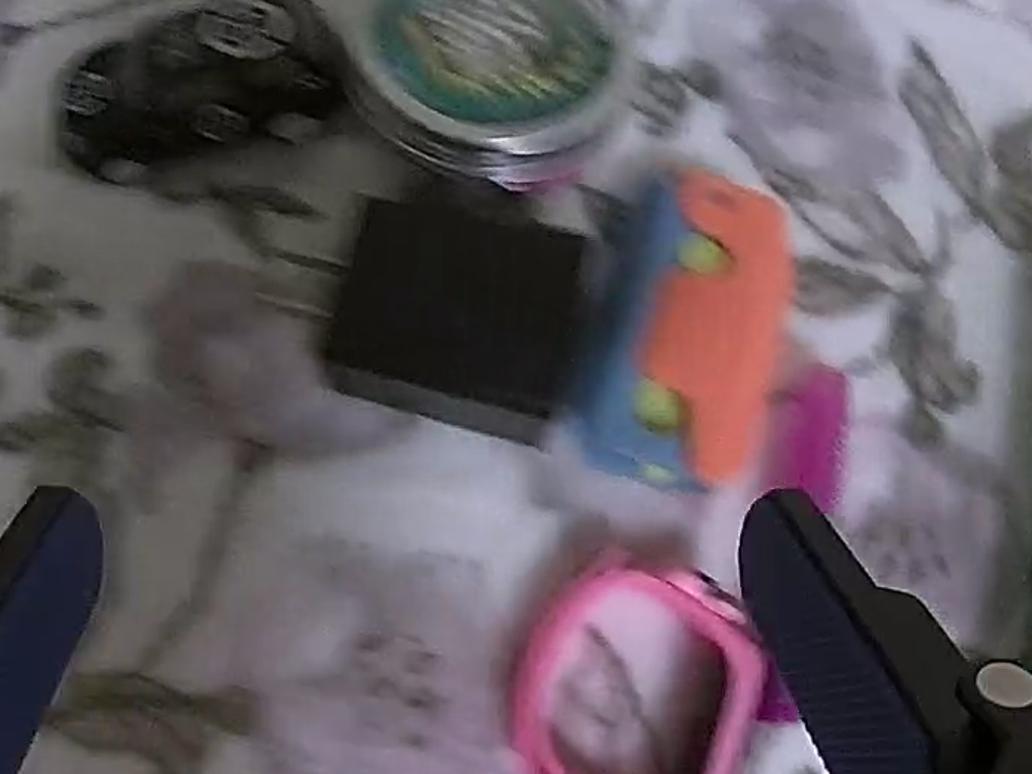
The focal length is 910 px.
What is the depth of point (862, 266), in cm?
21.6
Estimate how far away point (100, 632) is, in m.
0.176
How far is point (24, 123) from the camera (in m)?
0.225
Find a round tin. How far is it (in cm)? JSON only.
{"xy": [488, 40], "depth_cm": 20.6}
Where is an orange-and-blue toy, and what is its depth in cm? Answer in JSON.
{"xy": [669, 409], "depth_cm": 18.2}
